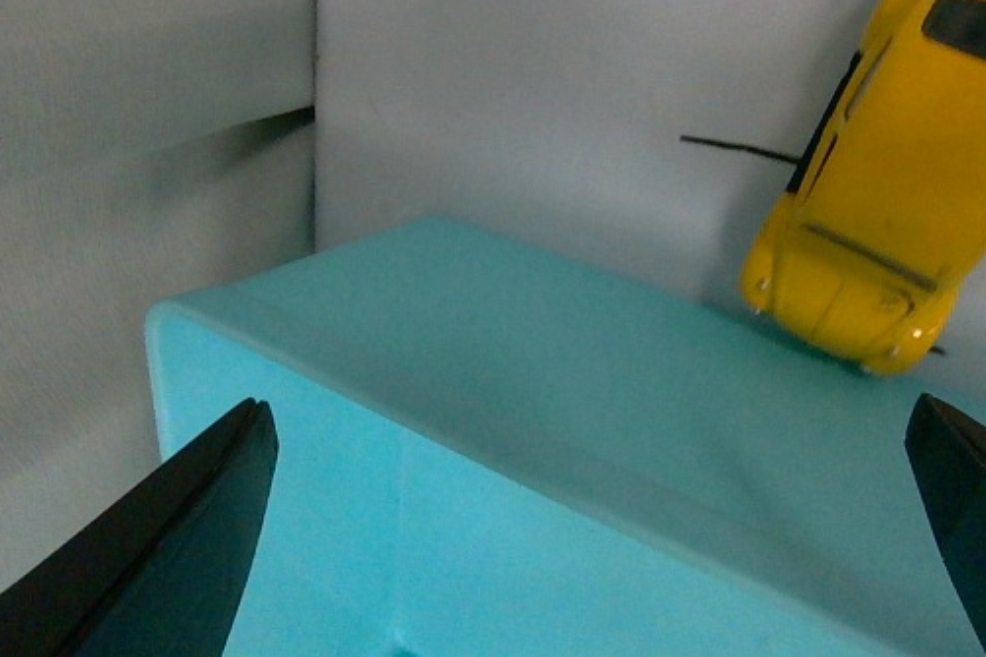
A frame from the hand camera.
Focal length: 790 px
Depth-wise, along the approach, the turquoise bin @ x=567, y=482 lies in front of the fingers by 1.7 cm.
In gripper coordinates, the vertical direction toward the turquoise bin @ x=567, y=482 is down.
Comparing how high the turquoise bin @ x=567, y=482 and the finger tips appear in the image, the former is lower.
